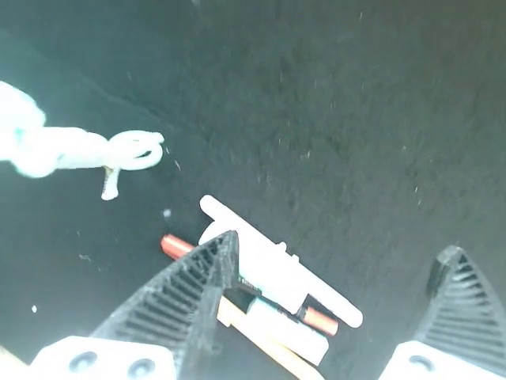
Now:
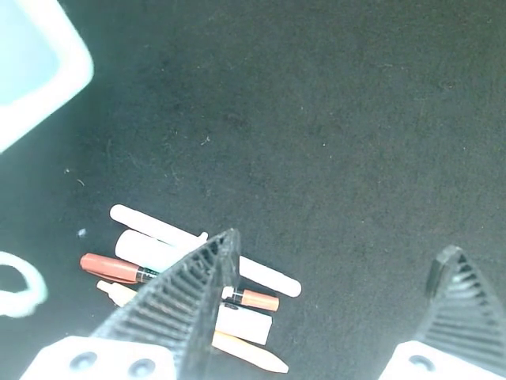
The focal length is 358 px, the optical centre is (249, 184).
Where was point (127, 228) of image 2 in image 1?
[212, 221]
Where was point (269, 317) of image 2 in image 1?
[326, 340]
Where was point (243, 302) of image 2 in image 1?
[305, 318]
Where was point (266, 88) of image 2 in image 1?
[376, 120]
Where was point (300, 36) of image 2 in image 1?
[420, 79]
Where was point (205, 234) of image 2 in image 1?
[283, 244]
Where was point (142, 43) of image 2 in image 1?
[267, 45]
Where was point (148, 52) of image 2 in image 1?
[270, 56]
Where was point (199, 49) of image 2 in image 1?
[320, 66]
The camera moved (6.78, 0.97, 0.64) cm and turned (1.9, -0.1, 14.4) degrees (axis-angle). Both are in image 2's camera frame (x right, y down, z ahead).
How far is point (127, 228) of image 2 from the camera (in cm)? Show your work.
In image 1: (212, 221)
Lens distortion: small
Without the rotation = (212, 221) rotated by (-1.9, 0.1, -14.4) degrees = (224, 241)
Disparity in x = 224 − 127 = 97 px
Pixels from centre = 224 − 249 = -25 px
Depth = (focal length × move right − pixels from centre × move ahead) / disparity = (358 × 6.78 − (-25) × 0.64) / 97 = (2427.24 − (-16)) / 97 = 2443.24 / 97 = 25.2 cm
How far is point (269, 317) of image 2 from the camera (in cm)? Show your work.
In image 1: (326, 340)
Lens distortion: small
Without the rotation = (326, 340) rotated by (-1.9, 0.1, -14.4) degrees = (366, 330)
Disparity in x = 366 − 269 = 97 px
Pixels from centre = 366 − 249 = 117 px
Depth = (focal length × move right − pixels from centre × move ahead) / disparity = (358 × 6.78 − 117 × 0.64) / 97 = (2427.24 − 74.88) / 97 = 2352.36 / 97 = 24.3 cm
